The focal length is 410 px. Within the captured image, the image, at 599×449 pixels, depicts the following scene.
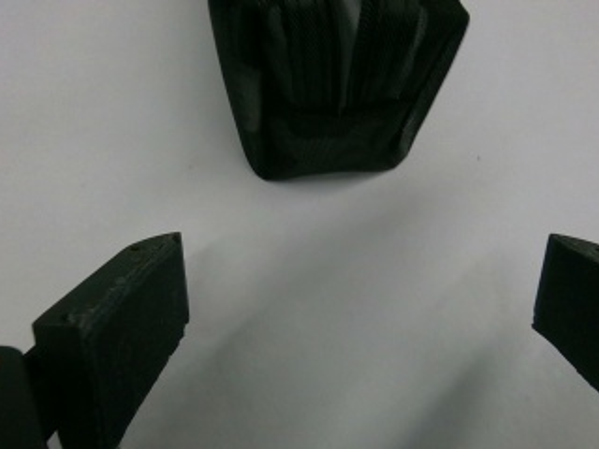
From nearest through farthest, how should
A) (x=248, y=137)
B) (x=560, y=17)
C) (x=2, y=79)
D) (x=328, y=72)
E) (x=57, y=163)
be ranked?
(x=328, y=72) < (x=248, y=137) < (x=57, y=163) < (x=2, y=79) < (x=560, y=17)

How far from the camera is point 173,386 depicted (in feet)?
0.38

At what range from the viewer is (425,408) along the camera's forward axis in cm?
11.0

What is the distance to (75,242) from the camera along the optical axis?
0.14 meters

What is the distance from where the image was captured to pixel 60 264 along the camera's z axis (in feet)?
0.44

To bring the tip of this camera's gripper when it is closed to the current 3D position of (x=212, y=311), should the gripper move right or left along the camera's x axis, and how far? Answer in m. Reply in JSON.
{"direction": "left", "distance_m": 0.043}

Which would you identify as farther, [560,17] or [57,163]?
[560,17]

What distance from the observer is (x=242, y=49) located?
10.2 centimetres

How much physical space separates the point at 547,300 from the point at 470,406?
4.2cm

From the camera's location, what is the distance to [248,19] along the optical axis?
0.312 feet

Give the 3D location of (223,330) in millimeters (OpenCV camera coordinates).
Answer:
(-22, 31, 122)

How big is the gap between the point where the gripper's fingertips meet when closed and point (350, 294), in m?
0.02

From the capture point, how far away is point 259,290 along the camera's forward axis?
128 mm

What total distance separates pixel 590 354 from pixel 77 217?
0.493 feet

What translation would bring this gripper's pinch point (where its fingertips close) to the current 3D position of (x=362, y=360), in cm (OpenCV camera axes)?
(0.1, 3.2, 0.4)

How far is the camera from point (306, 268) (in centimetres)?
13.1

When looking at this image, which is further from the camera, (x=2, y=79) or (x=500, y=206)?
(x=2, y=79)

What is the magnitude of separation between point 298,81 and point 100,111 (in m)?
0.10

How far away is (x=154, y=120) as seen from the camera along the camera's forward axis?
0.17 m

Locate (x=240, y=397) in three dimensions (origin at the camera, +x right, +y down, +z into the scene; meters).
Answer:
(-0.016, 0.048, 0.113)

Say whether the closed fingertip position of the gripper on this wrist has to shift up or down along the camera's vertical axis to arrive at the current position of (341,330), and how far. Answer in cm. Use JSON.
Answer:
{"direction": "down", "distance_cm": 2.4}

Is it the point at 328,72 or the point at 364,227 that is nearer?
the point at 328,72

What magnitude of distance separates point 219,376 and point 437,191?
0.314ft

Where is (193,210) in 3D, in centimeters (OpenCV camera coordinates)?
(-3.6, -0.5, 14.3)

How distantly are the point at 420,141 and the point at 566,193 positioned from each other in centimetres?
5.7

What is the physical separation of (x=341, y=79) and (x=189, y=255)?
0.07 meters

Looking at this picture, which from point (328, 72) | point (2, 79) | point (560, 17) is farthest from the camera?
point (560, 17)
